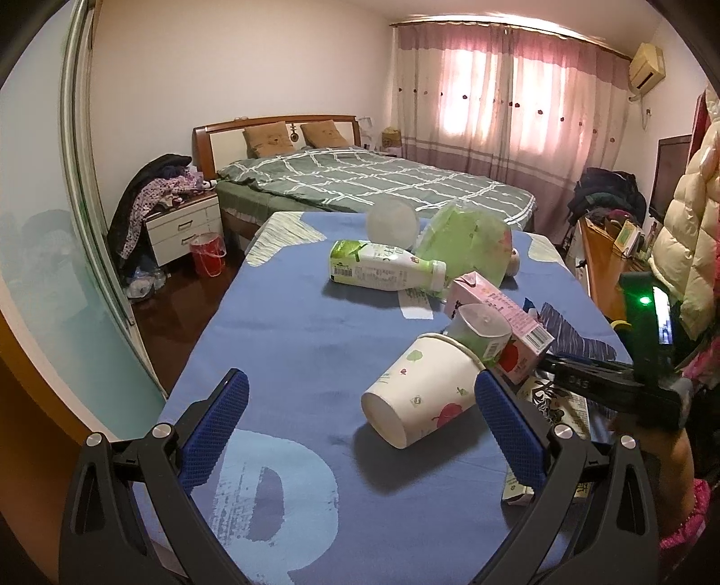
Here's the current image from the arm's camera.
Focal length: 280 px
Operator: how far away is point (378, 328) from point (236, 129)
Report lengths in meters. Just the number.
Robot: 2.422
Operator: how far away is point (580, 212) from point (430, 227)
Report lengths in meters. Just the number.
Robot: 2.410
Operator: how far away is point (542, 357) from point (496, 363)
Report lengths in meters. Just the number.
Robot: 0.049
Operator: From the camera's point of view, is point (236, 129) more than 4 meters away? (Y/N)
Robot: N.
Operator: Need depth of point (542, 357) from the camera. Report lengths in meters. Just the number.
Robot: 0.217
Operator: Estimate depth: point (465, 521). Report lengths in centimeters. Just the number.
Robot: 14.4
